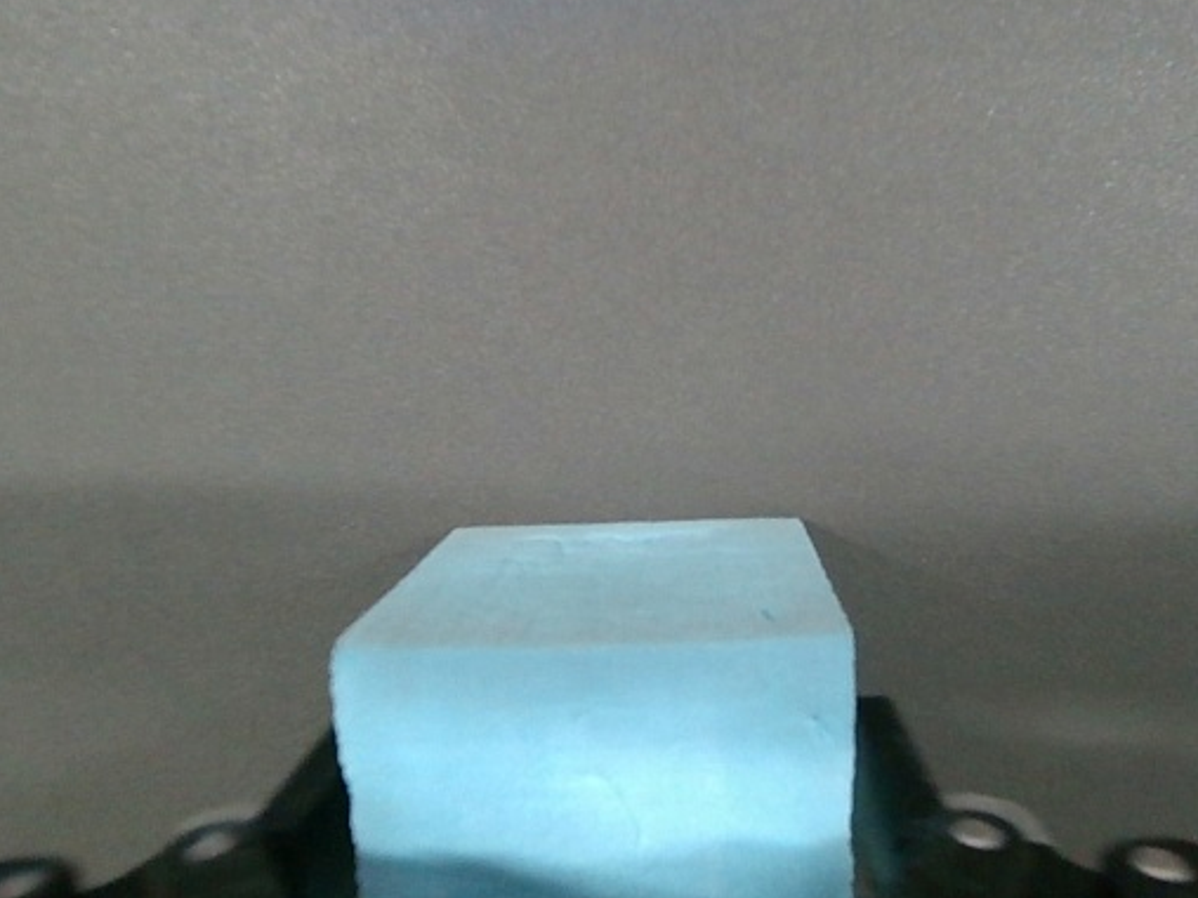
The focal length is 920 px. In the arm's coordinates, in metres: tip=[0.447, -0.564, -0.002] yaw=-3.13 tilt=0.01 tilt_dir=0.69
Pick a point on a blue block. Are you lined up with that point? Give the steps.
Blue block: at (593, 734)
Going straight down, the gripper lands at: (624, 770)
Offset right in the picture ≈ 0.000 m
Offset up in the picture ≈ 0.028 m
Picture right, in the arm's axes = (cos(yaw), sin(yaw)) = (cos(-3.13), sin(-3.13)) = (-1.000, -0.012)
Picture up, in the arm's axes = (-sin(yaw), cos(yaw)) = (0.012, -1.000)
Move = offset right * picture right + offset up * picture up = 0.000 * (-1.000, -0.012) + 0.028 * (0.012, -1.000) = (0.000, -0.028) m
Target = tip + move = (0.447, -0.564) + (0.000, -0.028) = (0.447, -0.592) m
Length of the move = sqrt(0.000^2 + (-0.028)^2) = 0.028 m
Lined up (within 0.02 m)? 0.028 >= 0.02, so no
